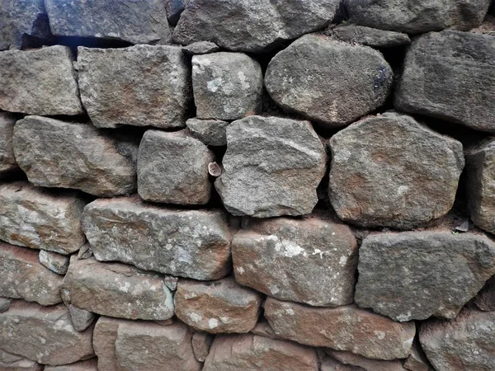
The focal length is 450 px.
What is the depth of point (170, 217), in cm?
110.1
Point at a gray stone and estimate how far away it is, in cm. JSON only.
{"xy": [160, 237], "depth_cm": 111.7}
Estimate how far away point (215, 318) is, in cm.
113.9
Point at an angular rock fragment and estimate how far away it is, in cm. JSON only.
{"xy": [341, 329], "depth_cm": 107.2}
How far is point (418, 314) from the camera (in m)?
1.020
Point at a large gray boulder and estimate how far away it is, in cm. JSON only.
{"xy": [393, 171], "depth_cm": 98.0}
